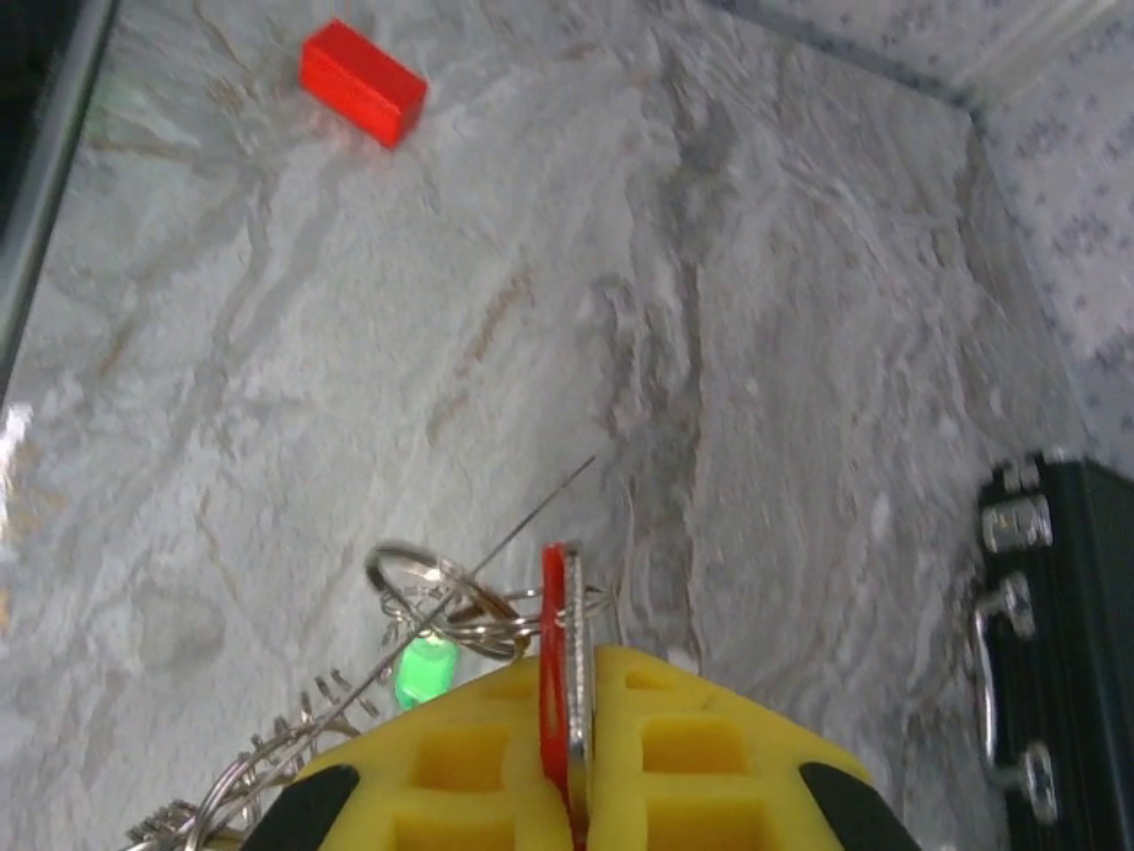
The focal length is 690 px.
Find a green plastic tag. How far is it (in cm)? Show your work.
Position in the image: (426, 671)
Edges: (395, 667), (452, 679)
Span in pixels = sqrt((452 - 395)^2 + (679 - 667)^2) = 58 px
Real span: about 2.3 cm
Depth = focal length * real span / span in pixels = 690 * 2.3 / 58 = 27.4 cm
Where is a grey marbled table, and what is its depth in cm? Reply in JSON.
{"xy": [762, 355], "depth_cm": 44.1}
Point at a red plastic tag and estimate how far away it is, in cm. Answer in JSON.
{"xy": [555, 612], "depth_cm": 7.1}
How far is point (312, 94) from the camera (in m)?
0.375
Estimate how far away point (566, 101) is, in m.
0.457
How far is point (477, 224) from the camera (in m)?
0.388
